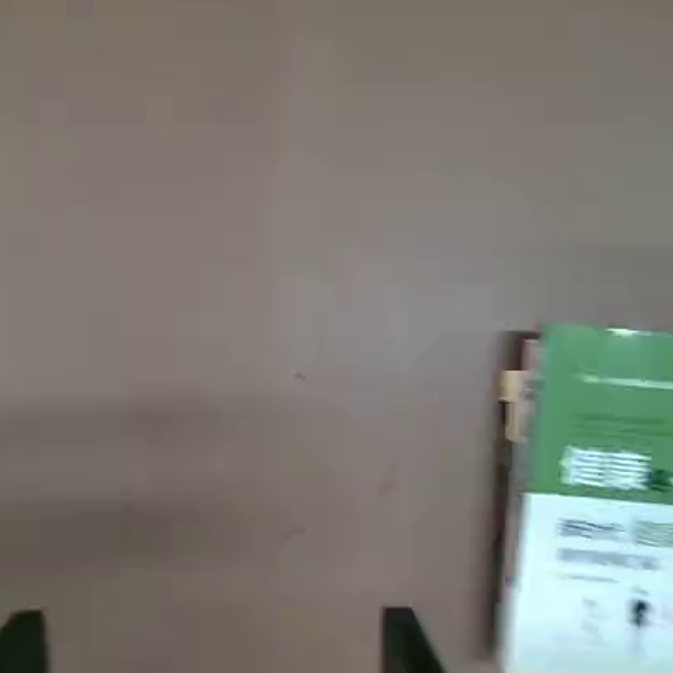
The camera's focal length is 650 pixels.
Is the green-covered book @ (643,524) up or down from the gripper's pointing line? down
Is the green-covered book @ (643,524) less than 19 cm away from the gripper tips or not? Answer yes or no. no
